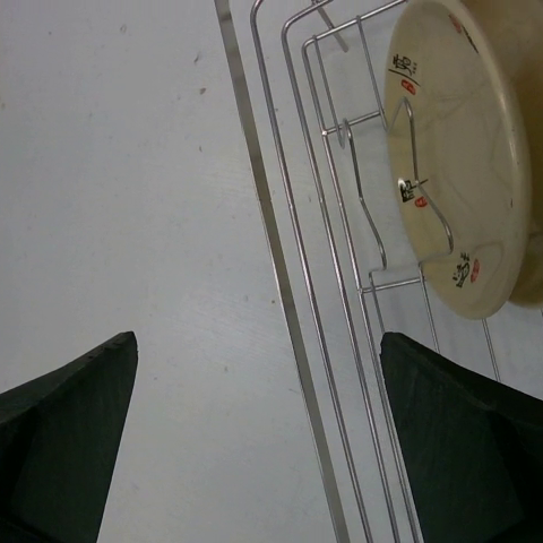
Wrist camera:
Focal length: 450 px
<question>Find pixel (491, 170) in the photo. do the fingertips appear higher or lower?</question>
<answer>The fingertips are lower in the photo.</answer>
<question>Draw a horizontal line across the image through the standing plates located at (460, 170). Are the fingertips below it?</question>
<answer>Yes.</answer>
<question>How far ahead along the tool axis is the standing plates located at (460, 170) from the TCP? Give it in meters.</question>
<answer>The standing plates located at (460, 170): 0.110 m.</answer>
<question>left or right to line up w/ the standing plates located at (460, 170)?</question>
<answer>Right, judging by the image.</answer>
